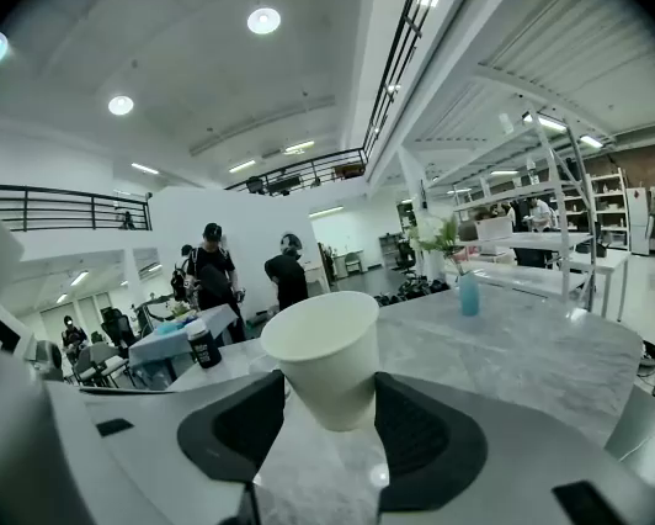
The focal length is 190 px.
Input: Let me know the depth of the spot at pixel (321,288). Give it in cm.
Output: 339.0 centimeters
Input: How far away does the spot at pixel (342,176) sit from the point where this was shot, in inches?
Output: 217.0 inches
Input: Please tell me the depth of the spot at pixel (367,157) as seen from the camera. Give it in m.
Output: 5.124 meters
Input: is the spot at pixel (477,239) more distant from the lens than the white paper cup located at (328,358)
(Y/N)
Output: Y
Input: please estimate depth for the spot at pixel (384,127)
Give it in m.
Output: 2.733 meters
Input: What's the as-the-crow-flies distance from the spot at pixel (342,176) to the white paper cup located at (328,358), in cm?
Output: 608.2 centimeters
